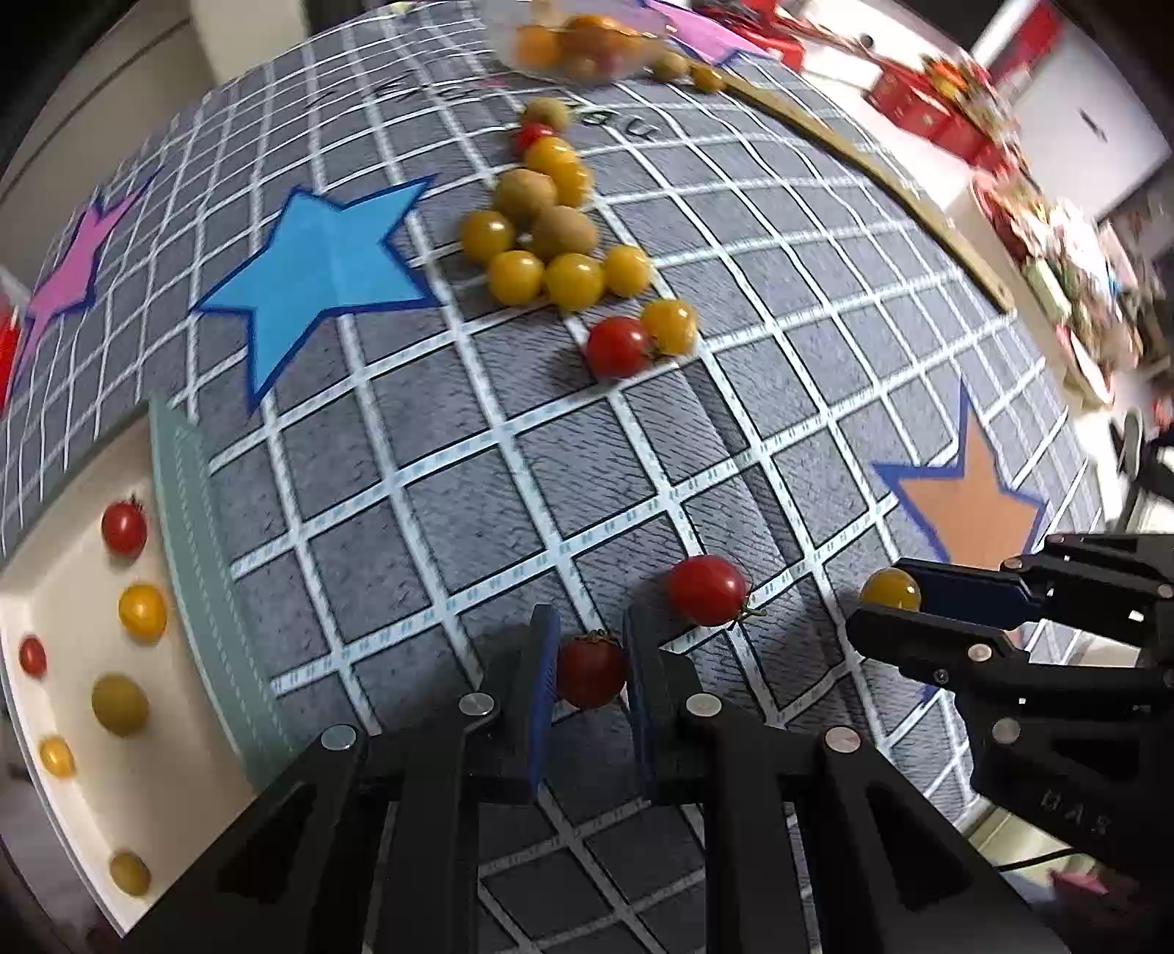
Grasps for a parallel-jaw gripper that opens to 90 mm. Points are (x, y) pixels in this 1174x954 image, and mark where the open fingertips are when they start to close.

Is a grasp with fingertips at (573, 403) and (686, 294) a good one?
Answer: Yes

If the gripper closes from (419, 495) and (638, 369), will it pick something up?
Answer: No

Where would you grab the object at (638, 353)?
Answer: [[577, 419], [686, 288]]

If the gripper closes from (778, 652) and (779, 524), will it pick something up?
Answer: No

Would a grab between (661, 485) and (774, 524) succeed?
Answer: No

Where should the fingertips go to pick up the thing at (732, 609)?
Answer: [[694, 524], [699, 660]]

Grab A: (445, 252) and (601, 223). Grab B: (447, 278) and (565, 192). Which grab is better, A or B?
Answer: A

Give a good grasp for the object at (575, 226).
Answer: [[472, 315], [598, 221]]

